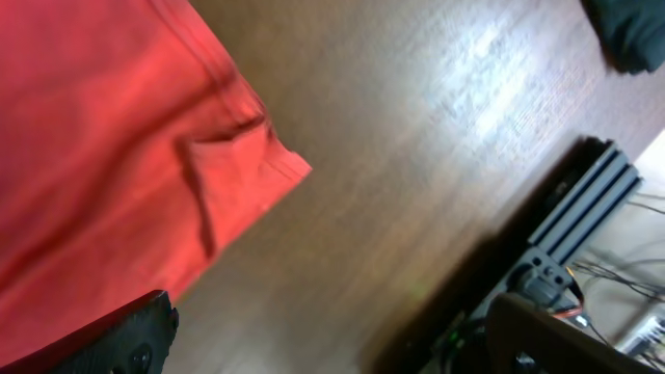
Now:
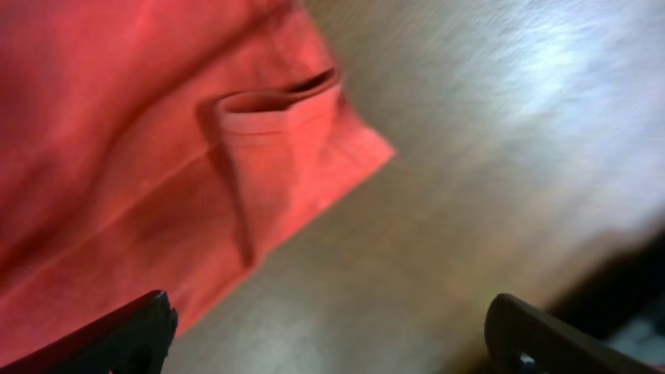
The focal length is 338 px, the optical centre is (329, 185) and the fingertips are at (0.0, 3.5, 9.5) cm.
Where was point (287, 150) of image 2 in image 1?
[234, 167]
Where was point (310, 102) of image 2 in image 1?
[248, 134]
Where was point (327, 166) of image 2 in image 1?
[264, 179]
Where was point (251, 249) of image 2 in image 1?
[212, 243]
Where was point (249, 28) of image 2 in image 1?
[207, 91]
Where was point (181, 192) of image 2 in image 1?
[161, 200]
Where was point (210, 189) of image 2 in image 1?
[182, 197]
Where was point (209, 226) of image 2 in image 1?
[181, 225]
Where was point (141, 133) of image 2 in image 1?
[133, 158]
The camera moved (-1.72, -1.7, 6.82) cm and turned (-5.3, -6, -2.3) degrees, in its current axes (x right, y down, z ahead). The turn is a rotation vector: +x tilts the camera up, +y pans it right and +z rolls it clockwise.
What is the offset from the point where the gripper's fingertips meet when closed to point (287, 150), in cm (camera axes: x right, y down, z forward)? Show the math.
In image 1: (234, 167)
Lens distortion: small
Without the rotation = (234, 167) rotated by (5.3, 6, 2.3) degrees = (272, 133)
Parallax in y = 133 - 150 = -17 px
Pixels from centre = 133 - 185 = -52 px
Depth = (focal length × move down - pixels from centre × move ahead) / parallax = (338 × (-1.7) - (-52) × 6.82) / (-17) = (-574.6 - (-354.64)) / (-17) = -219.96 / (-17) = 12.9 cm
Right of the camera = (x - centre x) × depth / focal length = (287 - 329) × 12.9 / 338 = -1.6 cm
Down from the camera = (y - centre y) × depth / focal length = (150 - 185) × 12.9 / 338 = -1.3 cm
Offset = (right, down, depth) - fingertips = (-1.6, -1.3, 12.9) - (0.0, 3.5, 9.5) = (-1.6, -4.8, 3.4) cm
Is that point where the fingertips would close? no
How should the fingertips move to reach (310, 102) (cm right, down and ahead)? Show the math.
In image 1: (248, 134)
Lens distortion: small
Without the rotation = (248, 134) rotated by (5.3, 6, 2.3) degrees = (286, 100)
Parallax in x = 286 - 310 = -24 px
Pixels from centre = 286 - 329 = -43 px
Depth = (focal length × move right - pixels from centre × move ahead) / parallax = (338 × (-1.72) - (-43) × 6.82) / (-24) = (-581.36 - (-293.26)) / (-24) = -288.1 / (-24) = 12.0 cm
Right of the camera = (x - centre x) × depth / focal length = (310 - 329) × 12.0 / 338 = -0.7 cm
Down from the camera = (y - centre y) × depth / focal length = (102 - 185) × 12.0 / 338 = -2.9 cm
Offset = (right, down, depth) - fingertips = (-0.7, -2.9, 12.0) - (0.0, 3.5, 9.5) = (-0.7, -6.4, 2.5) cm
Is that point where the fingertips would close? no
